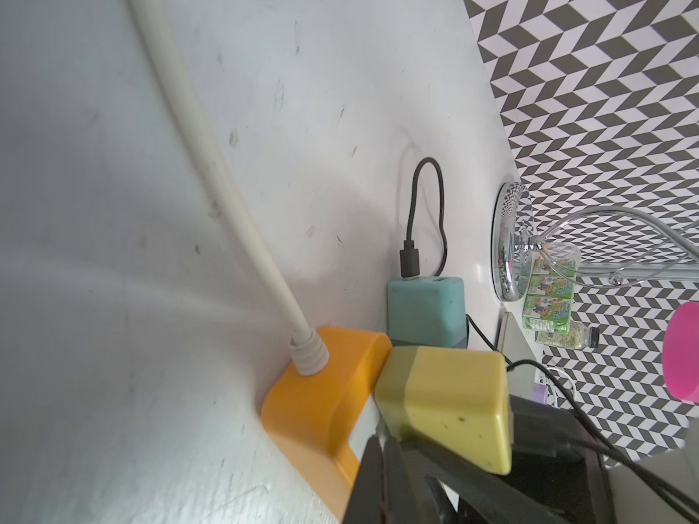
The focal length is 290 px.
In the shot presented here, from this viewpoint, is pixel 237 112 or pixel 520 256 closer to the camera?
pixel 237 112

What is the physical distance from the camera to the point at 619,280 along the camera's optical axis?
2.288 feet

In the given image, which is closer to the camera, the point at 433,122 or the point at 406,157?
the point at 406,157

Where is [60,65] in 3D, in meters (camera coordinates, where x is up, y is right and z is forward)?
(0.042, -0.067, 0.073)

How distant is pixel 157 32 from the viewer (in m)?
0.09

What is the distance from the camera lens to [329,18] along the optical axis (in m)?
0.14

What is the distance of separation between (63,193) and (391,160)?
15.4 centimetres

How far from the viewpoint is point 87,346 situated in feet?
0.25

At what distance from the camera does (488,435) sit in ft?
0.33

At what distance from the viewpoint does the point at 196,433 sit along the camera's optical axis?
0.09 meters

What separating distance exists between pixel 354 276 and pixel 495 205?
0.28m

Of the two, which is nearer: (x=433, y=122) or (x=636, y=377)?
(x=433, y=122)

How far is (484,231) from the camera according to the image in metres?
0.33

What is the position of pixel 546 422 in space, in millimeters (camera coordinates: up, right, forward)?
(-71, 93, 131)

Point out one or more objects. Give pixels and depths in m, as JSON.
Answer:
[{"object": "teal charger", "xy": [423, 308], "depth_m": 0.167}, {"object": "orange power strip", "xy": [319, 398], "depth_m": 0.103}]

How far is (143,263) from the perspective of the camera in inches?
3.32
